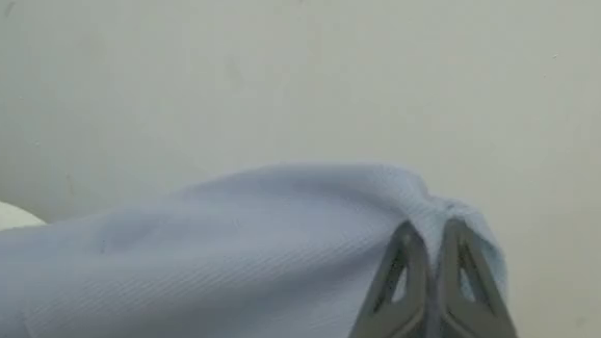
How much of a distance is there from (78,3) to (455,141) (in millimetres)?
240

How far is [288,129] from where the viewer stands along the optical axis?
345 mm

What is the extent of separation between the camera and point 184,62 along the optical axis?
34.2 centimetres

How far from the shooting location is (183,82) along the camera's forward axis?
35.1 centimetres

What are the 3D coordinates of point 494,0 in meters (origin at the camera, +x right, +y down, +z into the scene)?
(0.100, -0.089, 0.255)

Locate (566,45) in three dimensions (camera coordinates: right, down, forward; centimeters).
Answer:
(14.1, -6.8, 25.2)

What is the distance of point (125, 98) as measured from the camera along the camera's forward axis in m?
0.373

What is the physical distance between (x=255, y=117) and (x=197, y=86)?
0.040 m

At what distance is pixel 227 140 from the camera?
36.5cm

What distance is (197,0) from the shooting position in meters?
0.316

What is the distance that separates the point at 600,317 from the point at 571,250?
2.79 inches

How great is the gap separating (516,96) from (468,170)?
0.059 meters

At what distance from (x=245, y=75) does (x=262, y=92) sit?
14 mm

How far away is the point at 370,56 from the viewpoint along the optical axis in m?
0.297

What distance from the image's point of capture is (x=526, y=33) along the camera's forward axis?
257 millimetres

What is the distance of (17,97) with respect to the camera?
40.4cm

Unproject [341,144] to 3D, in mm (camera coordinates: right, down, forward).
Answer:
(26, -16, 336)
